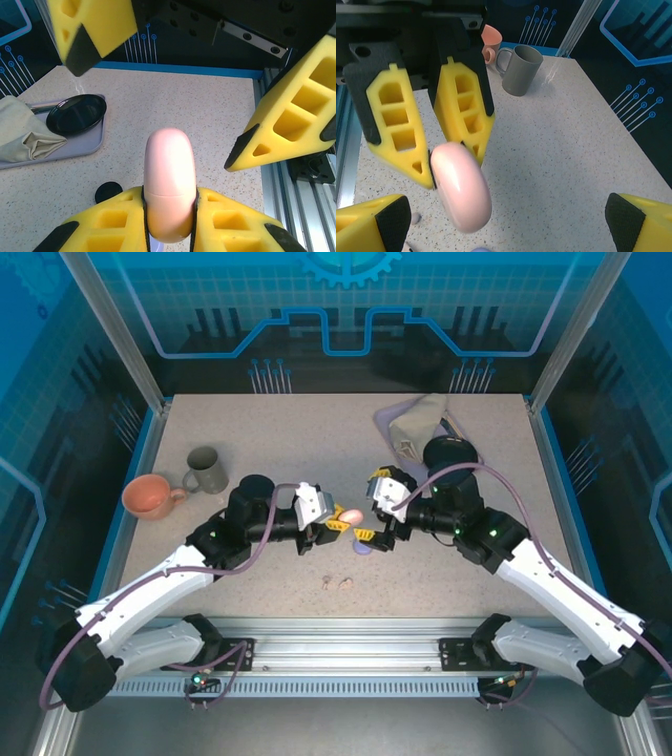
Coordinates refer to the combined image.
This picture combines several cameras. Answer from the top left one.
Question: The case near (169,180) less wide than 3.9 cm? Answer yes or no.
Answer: yes

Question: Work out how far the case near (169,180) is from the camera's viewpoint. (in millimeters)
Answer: about 73 mm

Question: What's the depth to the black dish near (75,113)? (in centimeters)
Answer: about 52.6 cm

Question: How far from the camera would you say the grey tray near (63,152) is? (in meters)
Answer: about 0.446 m

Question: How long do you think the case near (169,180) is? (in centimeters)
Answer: about 4.5 cm

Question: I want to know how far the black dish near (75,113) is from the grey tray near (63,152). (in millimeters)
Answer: about 122 mm

